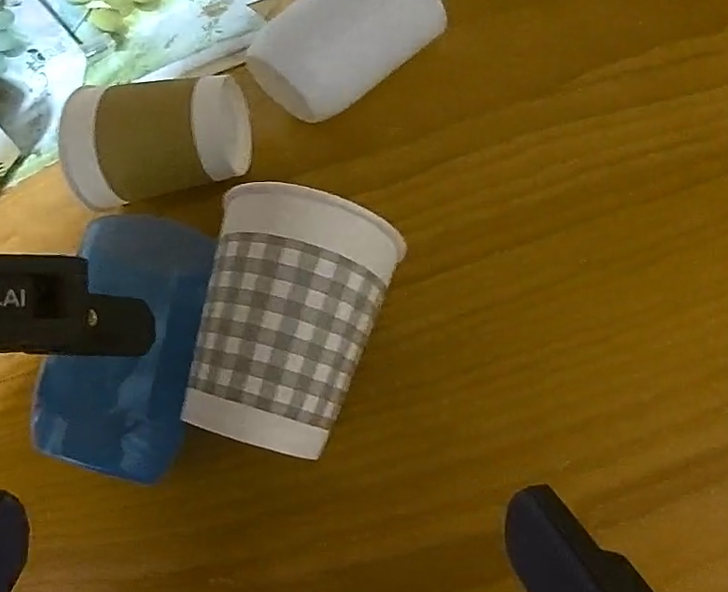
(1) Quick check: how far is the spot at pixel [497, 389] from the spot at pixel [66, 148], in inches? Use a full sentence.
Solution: The distance separating the spot at pixel [497, 389] and the spot at pixel [66, 148] is roughly 8.8 in.
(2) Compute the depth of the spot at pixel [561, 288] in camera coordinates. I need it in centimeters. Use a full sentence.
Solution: The spot at pixel [561, 288] lies at roughly 22.6 cm from the camera.
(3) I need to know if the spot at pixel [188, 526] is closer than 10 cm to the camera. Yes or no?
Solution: No.
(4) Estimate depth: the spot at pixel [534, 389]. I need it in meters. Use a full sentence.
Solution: The distance between the lens and the spot at pixel [534, 389] is 0.212 m.
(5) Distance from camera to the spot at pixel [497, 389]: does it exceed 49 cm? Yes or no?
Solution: No.
